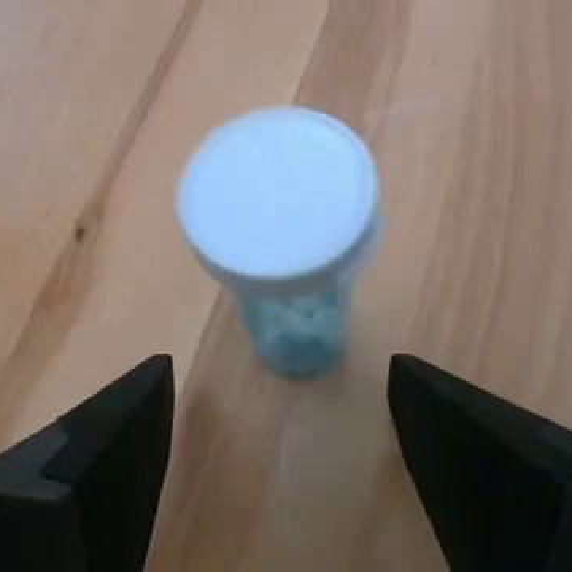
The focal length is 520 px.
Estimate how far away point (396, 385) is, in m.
0.099
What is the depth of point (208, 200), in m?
0.068
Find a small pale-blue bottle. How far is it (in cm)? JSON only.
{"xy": [282, 239], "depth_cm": 6.4}
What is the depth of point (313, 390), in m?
0.119
